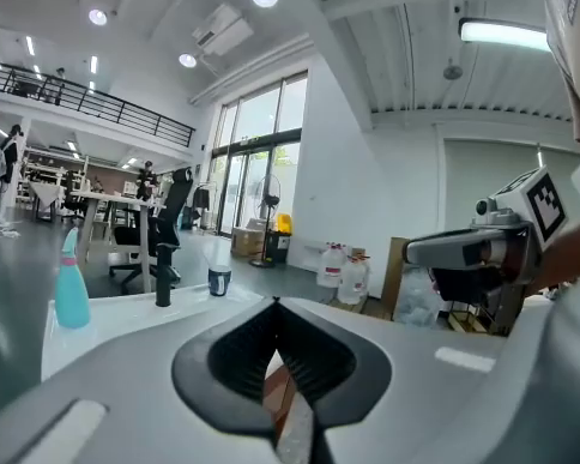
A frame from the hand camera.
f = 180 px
Prompt: How far from the camera would you say pixel x=283, y=53 is?
Response: 10.1 ft.

Prompt: From the camera's viewpoint, is pixel x=183, y=258 closer in than pixel x=142, y=251? Return a boolean.
Response: False

Prompt: Find the distance between pixel x=344, y=232 and the camera.
Response: 9.3 ft.

Prompt: Depth estimate for pixel x=207, y=188, please.
Response: 16.7 ft.

